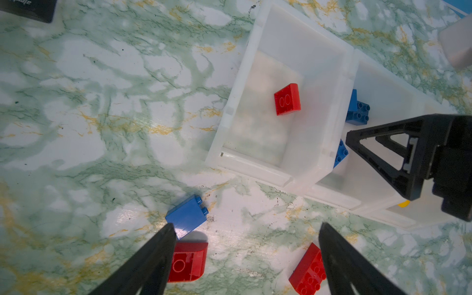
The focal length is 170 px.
To get the red lego @ (x=307, y=277) out of the picture by the longest sideways route, do I slide it left or right? left
If you slide a card upward over the picture from the bottom, which of the red lego @ (x=307, y=277) or the blue lego @ (x=187, y=215) disappears later? the blue lego
Say someone nudges the red lego @ (x=307, y=277) straight toward the middle of the picture. Would it slide right or left? left
Which way, right or left, would the blue lego @ (x=187, y=215) travel in the picture if someone kicked it straight away from the blue brick @ (x=356, y=118)? left
If a pointer landed on the blue brick @ (x=356, y=118) when it was meant for the blue lego @ (x=187, y=215), which direction would correct it, left or right? left
